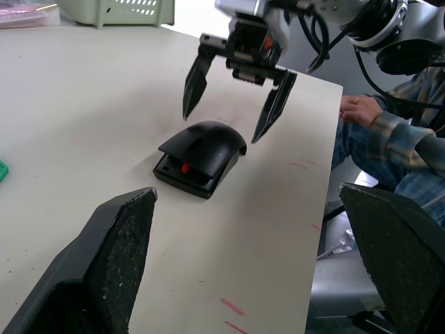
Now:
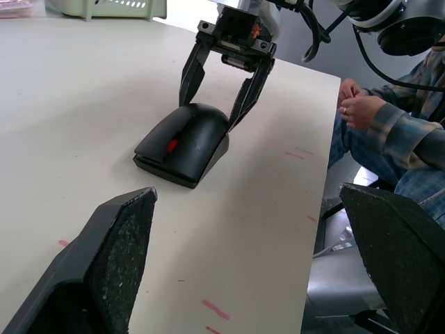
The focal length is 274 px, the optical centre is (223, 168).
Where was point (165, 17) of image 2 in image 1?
[172, 24]
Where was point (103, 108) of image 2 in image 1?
[121, 119]
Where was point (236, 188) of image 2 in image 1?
[246, 197]
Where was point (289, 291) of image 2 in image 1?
[295, 292]
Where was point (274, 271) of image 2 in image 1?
[281, 273]
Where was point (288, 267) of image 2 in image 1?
[293, 271]
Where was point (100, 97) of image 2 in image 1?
[117, 108]
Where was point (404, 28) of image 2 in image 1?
[400, 48]
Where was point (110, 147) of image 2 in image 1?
[130, 157]
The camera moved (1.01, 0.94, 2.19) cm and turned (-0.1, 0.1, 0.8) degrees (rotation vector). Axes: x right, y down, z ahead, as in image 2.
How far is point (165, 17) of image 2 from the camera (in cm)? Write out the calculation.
In image 1: (172, 24)
Lens distortion: small
Without the rotation = (172, 24) rotated by (0.1, -0.1, -0.8) degrees = (169, 24)
Shift in y = 24 − 17 = 7 px, too small to triangulate
Estimated depth ≈ 79.3 cm
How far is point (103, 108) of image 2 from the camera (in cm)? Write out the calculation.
In image 1: (121, 119)
Lens distortion: small
Without the rotation = (121, 119) rotated by (0.1, -0.1, -0.8) degrees = (120, 120)
Shift in x = 120 − 103 = 17 px
Pixels from centre = 120 − 223 = -103 px
Depth = (focal length × move right − pixels from centre × move ahead) / shift = (274 × 1.01 − (-103) × 2.19) / 17 = (276.74 − (-225.57)) / 17 = 502.31 / 17 = 29.5 cm
